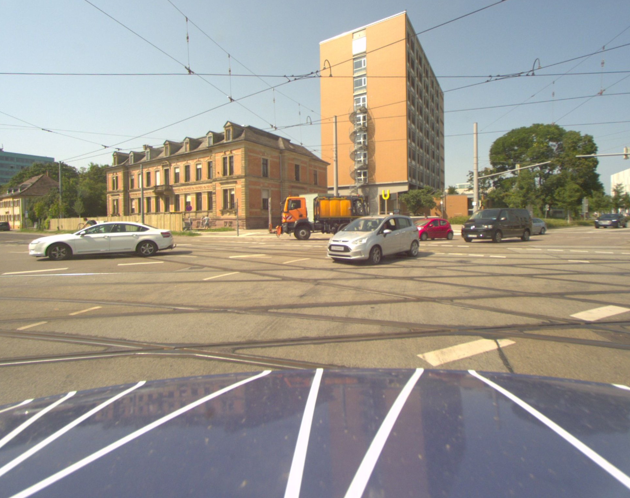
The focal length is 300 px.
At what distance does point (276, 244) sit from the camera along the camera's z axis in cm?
1759

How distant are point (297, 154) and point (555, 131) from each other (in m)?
51.5

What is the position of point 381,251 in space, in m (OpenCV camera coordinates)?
(2.12, 0.05, 9.47)

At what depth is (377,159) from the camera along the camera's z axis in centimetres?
5457

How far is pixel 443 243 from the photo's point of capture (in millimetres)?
16187

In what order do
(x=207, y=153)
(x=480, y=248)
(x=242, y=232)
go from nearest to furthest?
1. (x=480, y=248)
2. (x=242, y=232)
3. (x=207, y=153)

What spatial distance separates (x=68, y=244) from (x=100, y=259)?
1451mm

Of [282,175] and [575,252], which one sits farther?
[282,175]

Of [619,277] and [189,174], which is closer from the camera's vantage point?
[619,277]

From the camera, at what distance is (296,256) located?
40.9 ft

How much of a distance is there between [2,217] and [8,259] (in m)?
88.4

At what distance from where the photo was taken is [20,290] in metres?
7.40

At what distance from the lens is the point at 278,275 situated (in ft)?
27.7

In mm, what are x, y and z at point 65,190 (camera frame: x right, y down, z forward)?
(-48235, -11475, 57374)

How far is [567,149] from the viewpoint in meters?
56.1

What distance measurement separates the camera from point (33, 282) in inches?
326

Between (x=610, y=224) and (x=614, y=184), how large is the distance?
1174 inches

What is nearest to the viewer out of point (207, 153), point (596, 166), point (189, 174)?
point (207, 153)

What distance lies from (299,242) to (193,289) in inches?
508

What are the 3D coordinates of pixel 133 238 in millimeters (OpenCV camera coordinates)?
(-7207, -434, 11891)

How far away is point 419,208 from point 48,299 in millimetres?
52792

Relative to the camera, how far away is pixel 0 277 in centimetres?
898

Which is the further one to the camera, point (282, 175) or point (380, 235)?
point (282, 175)
